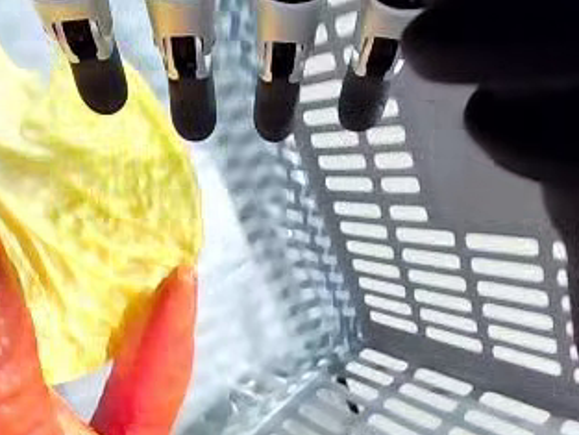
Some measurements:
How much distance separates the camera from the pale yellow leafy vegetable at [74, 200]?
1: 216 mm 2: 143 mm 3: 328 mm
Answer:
1
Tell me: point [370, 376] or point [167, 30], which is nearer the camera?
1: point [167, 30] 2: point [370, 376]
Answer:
1
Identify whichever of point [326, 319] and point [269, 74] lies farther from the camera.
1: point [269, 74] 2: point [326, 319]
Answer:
2
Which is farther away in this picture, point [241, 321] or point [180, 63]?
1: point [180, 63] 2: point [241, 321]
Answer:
2
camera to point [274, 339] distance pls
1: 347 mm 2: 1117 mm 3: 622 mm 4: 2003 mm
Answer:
1
